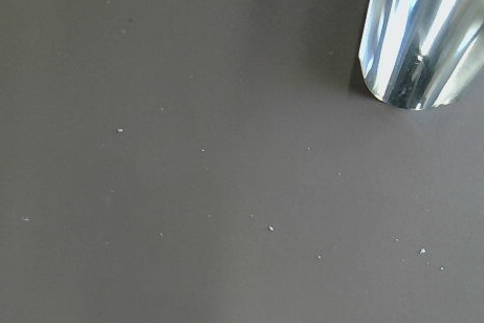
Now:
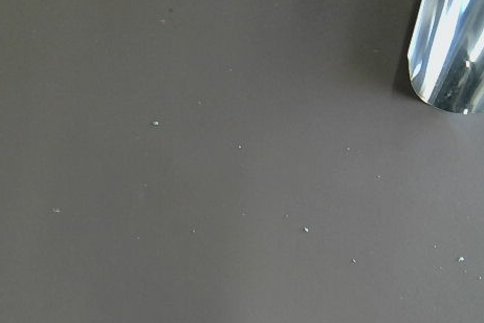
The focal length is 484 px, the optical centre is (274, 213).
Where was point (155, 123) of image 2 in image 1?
[119, 130]
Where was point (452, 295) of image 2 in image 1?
[416, 286]
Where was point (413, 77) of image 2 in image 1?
[366, 74]
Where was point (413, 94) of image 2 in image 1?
[368, 93]
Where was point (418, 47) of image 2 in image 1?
[369, 45]
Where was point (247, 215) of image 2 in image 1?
[213, 216]
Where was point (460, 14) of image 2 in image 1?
[409, 10]
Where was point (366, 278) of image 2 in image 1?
[331, 273]
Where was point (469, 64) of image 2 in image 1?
[421, 58]
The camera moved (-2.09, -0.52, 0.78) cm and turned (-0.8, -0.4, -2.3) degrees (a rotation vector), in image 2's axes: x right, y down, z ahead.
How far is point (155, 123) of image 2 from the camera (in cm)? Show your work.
Same point in image 1: (119, 130)
Lens distortion: small
Without the rotation = (119, 130) rotated by (0.8, 0.4, 2.3) degrees = (126, 117)
Shift in x = 126 - 155 = -29 px
Pixels from centre = 126 - 274 = -148 px
Depth = (focal length * move right - pixels from centre * move ahead) / shift = (484 * (-2.09) - (-148) * 0.78) / (-29) = (-1011.56 - (-115.44)) / (-29) = -896.12 / (-29) = 30.9 cm
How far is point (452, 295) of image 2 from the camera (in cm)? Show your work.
Same point in image 1: (416, 286)
Lens distortion: small
Without the rotation = (416, 286) rotated by (0.8, 0.4, 2.3) degrees = (416, 285)
Shift in x = 416 - 452 = -36 px
Pixels from centre = 416 - 274 = 142 px
Depth = (focal length * move right - pixels from centre * move ahead) / shift = (484 * (-2.09) - 142 * 0.78) / (-36) = (-1011.56 - 110.76) / (-36) = -1122.32 / (-36) = 31.2 cm
